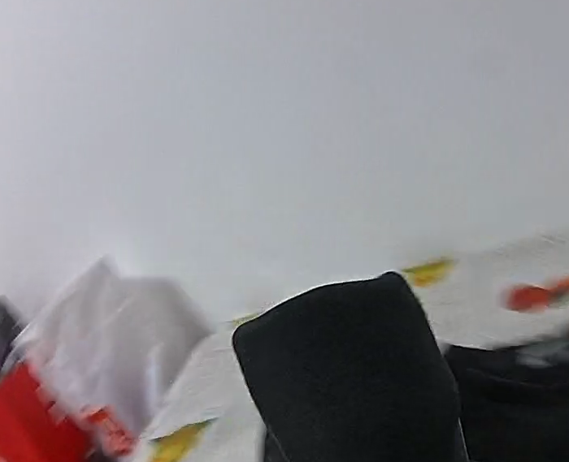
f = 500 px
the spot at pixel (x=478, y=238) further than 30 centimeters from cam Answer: Yes.
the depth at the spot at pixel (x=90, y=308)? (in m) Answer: Close to 0.64 meters.
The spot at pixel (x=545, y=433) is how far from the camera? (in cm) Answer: 25 centimeters, roughly.
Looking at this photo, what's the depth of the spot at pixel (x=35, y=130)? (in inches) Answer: Somewhere near 27 inches.
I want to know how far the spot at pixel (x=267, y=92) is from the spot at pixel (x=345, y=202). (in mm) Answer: They're about 161 millimeters apart.
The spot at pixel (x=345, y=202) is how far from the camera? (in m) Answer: About 0.59 meters.
